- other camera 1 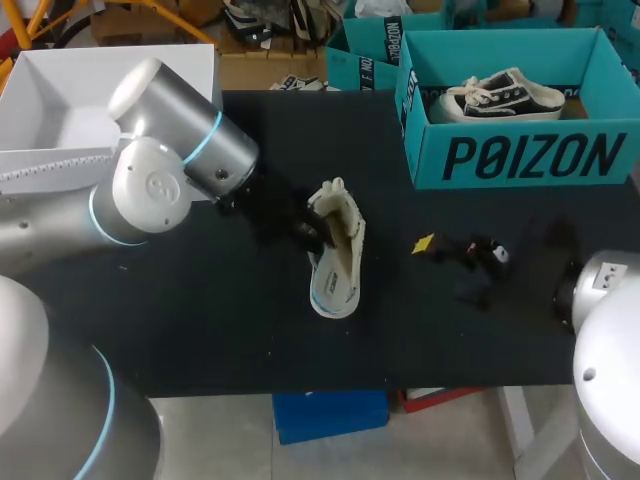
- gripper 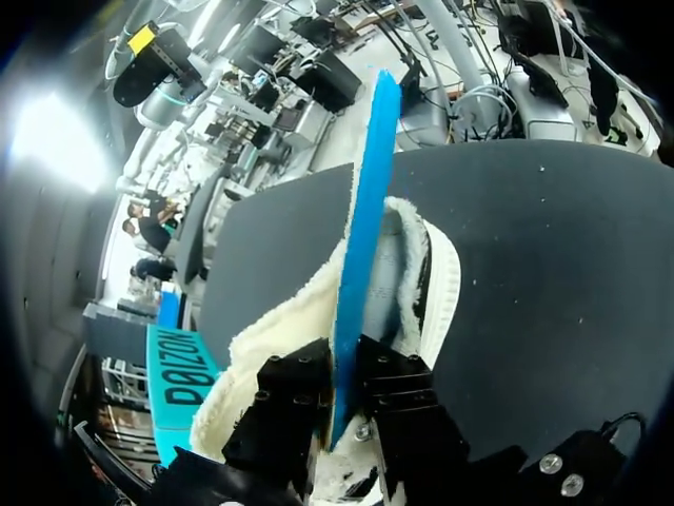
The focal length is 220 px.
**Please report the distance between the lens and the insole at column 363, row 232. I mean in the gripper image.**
I'd estimate 7.7 centimetres.

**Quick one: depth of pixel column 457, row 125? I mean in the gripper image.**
Somewhere near 66.8 centimetres.

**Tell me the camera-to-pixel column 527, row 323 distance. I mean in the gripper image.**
10.0 centimetres.

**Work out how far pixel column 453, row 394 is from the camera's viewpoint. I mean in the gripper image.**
It's roughly 11.7 centimetres from the lens.

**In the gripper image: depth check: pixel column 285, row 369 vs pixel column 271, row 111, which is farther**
I'd go with pixel column 271, row 111.

